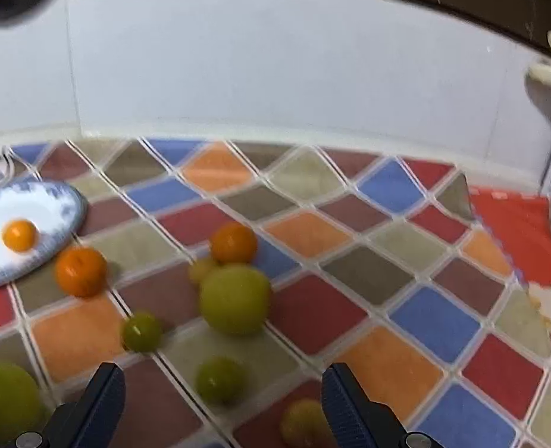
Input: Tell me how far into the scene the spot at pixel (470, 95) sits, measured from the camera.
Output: About 44 cm
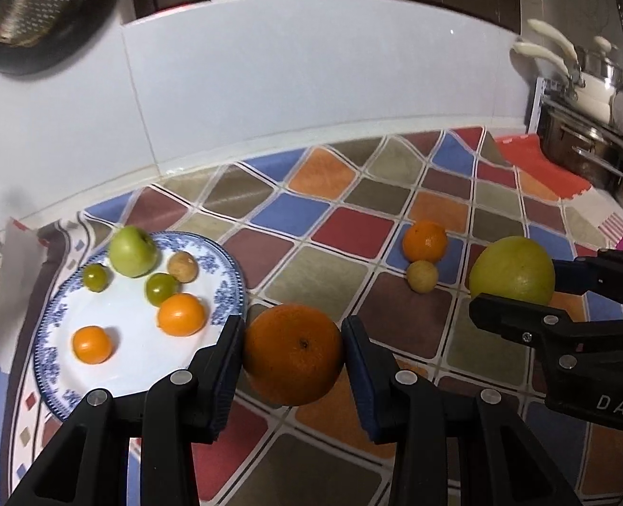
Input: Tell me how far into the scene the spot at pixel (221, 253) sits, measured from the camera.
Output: About 26 cm
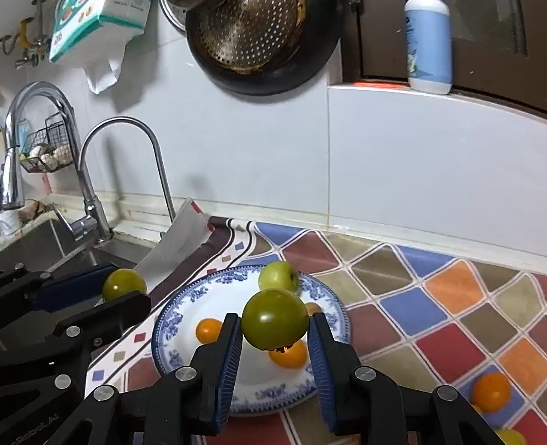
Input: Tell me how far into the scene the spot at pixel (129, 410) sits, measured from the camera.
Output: About 6 cm
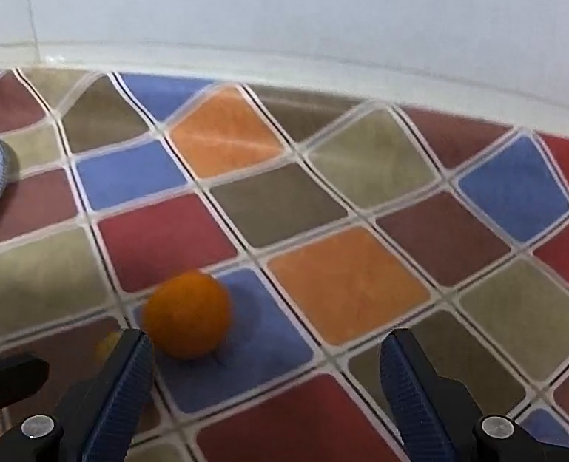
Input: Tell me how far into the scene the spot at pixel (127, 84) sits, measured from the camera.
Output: About 33 cm
